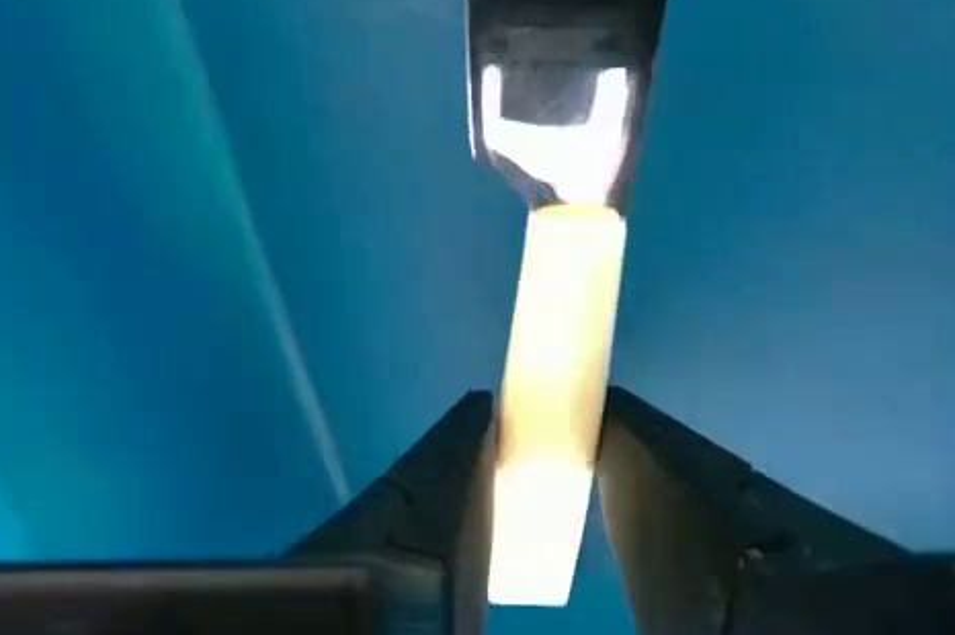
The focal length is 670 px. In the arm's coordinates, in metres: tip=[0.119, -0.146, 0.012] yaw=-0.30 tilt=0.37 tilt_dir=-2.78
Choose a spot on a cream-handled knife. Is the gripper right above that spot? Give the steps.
Cream-handled knife: at (554, 310)
Where the gripper would land: (538, 411)
Offset right in the image ≈ 0.001 m
Offset up in the image ≈ 0.022 m
Image right, in the arm's axes = (cos(yaw), sin(yaw)) = (cos(-0.30), sin(-0.30)) = (0.955, -0.296)
Image up, in the arm's axes = (-sin(yaw), cos(yaw)) = (0.296, 0.955)
Move = offset right × image right + offset up × image up = 0.001 × (0.955, -0.296) + 0.022 × (0.296, 0.955) = (0.007, 0.021) m
New position = tip + move = (0.119, -0.146) + (0.007, 0.021) = (0.126, -0.125) m
Distance to move = √(0.007² + 0.021²) = 0.022 m
Lined up (within 0.02 m)? 0.022 ≥ 0.02, so no
